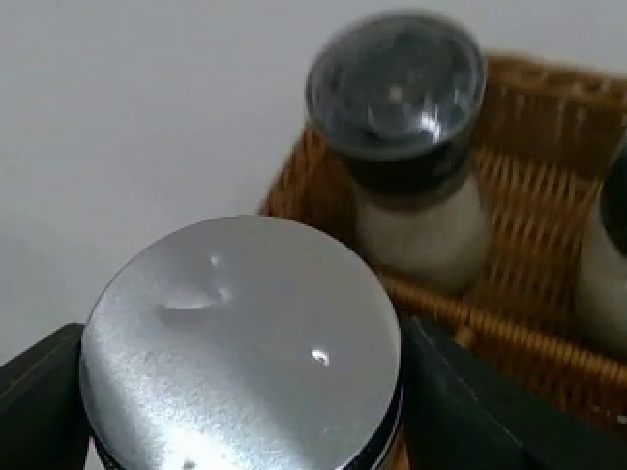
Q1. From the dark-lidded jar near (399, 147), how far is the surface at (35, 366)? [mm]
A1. 169 millimeters

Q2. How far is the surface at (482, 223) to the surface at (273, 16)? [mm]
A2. 238 millimeters

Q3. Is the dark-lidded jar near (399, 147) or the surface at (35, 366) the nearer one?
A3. the surface at (35, 366)

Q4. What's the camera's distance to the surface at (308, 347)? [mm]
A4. 133 millimeters

